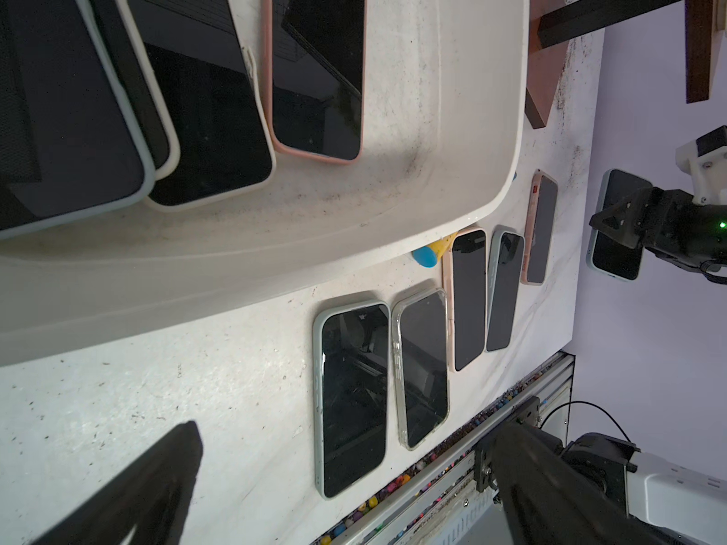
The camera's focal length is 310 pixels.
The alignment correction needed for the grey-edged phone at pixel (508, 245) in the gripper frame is 8.2 inches to the right and 2.7 inches down.
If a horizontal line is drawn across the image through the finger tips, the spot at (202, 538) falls below it.
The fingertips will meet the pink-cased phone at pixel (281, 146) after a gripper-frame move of 1.7 inches to the left, 2.6 inches up and 5.6 inches forward.
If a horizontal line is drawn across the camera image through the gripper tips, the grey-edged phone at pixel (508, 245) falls above it.
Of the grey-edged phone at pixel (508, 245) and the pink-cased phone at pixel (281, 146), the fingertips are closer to the pink-cased phone.
